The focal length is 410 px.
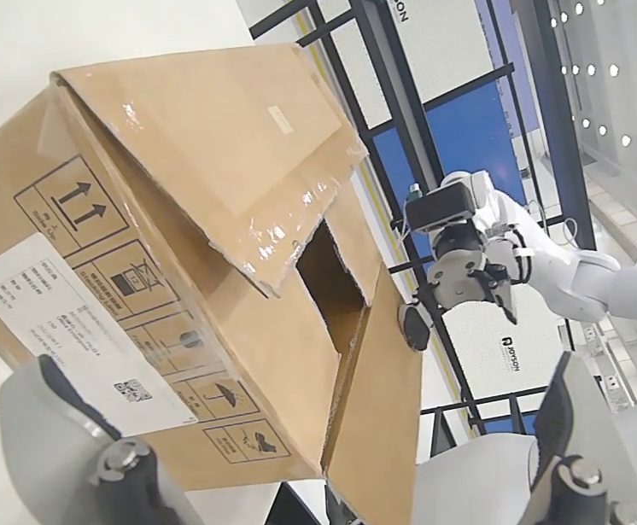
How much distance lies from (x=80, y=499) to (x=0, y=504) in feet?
0.751

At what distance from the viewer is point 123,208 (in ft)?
0.607

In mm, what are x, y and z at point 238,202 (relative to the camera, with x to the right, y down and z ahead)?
(-39, -29, 215)

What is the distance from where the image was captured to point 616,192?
5.495 meters

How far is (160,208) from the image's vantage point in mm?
195

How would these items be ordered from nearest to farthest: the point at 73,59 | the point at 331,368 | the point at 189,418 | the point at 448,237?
the point at 189,418
the point at 331,368
the point at 73,59
the point at 448,237

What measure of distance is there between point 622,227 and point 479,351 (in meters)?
3.524

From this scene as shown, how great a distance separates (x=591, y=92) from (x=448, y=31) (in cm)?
384.3

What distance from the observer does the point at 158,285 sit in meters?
0.199

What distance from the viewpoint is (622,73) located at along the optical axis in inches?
202.22

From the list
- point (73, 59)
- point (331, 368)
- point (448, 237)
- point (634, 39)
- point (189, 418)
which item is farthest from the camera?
point (634, 39)

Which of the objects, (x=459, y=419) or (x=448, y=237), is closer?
(x=448, y=237)

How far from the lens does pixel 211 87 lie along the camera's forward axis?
25.2 centimetres

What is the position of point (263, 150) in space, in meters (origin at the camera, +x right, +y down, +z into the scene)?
(-0.032, -0.066, 0.264)

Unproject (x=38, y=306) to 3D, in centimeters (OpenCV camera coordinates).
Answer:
(-14.8, 2.3, 22.6)

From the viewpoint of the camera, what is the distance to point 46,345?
0.240 metres

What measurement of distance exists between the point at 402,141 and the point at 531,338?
9.685 feet

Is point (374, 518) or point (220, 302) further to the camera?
point (374, 518)

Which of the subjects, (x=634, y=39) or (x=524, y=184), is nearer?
(x=524, y=184)

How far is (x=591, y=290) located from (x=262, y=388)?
0.533m

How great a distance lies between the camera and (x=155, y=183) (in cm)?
18.0

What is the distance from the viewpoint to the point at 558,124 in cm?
92.1

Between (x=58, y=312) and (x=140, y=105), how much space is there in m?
0.115
